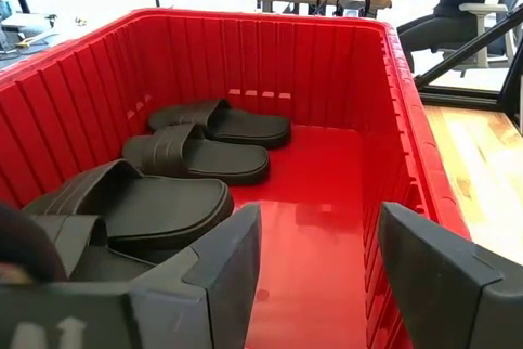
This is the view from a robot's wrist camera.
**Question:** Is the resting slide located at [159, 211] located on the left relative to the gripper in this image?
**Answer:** yep

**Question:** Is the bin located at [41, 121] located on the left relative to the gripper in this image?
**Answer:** yep

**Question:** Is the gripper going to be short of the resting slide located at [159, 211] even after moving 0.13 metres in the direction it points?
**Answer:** yep

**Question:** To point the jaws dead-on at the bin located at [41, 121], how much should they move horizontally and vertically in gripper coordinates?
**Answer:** 0.297 metres left, then 0.042 metres down

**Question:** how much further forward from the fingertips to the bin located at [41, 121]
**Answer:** around 0.291 metres

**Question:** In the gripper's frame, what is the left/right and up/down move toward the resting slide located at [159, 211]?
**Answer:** 0.139 metres left, then 0.112 metres down

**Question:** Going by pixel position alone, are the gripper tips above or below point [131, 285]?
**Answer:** above

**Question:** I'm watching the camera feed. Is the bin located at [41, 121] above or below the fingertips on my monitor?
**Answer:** above

